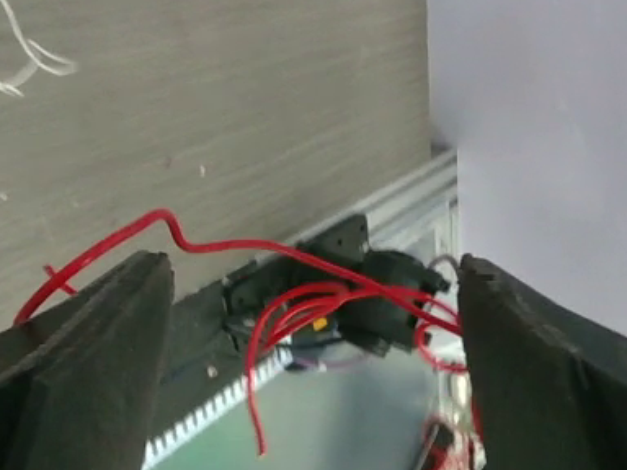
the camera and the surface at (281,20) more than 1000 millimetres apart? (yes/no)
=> No
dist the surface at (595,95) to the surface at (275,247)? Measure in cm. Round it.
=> 39 centimetres
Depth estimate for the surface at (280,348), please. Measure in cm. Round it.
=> 64 centimetres
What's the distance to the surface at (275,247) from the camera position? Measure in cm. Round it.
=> 60 centimetres
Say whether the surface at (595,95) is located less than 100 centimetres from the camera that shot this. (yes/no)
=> Yes
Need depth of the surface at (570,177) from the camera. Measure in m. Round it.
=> 0.73 metres
